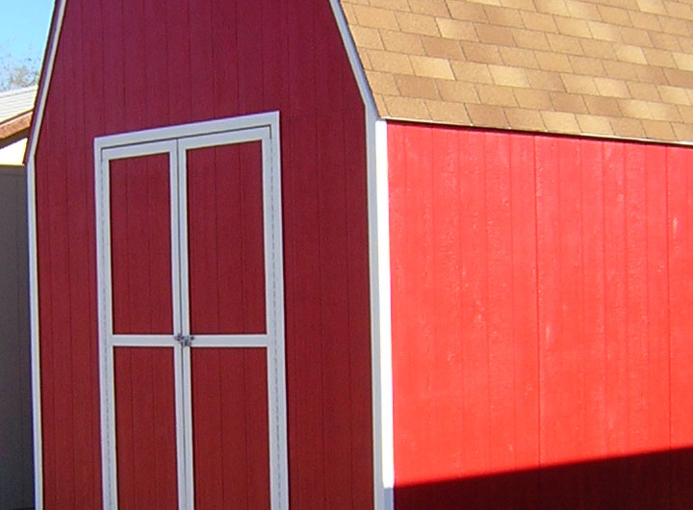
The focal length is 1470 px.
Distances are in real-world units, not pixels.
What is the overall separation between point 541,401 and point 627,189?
145cm

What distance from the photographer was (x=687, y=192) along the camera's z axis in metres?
9.06

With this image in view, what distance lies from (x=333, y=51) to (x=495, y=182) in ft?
3.74

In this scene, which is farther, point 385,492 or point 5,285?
point 5,285

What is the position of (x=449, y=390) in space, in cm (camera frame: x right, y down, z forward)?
(54, 71, 770)

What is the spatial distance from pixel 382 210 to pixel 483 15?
1.50 m

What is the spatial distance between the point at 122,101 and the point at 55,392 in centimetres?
197

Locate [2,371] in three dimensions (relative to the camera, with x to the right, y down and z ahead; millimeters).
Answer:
(-2653, 901, 11308)

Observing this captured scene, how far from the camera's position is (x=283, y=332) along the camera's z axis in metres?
7.97

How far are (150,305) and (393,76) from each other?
7.32 feet

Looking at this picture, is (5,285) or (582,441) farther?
(5,285)

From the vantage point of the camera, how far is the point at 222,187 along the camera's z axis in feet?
27.4

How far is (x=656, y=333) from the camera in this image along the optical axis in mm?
8844

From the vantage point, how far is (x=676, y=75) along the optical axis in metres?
9.30

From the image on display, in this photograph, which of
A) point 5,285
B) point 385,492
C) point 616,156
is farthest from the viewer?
point 5,285

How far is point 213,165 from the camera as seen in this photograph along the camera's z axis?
27.6 feet

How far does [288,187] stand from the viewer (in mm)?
7974

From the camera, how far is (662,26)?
31.2 feet

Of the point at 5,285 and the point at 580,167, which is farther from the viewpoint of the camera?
the point at 5,285

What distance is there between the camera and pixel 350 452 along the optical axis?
7578mm

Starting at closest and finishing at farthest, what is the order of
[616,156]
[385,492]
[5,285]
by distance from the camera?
[385,492], [616,156], [5,285]

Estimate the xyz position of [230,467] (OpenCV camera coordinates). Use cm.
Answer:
(-66, 120, 828)

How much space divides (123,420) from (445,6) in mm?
3182
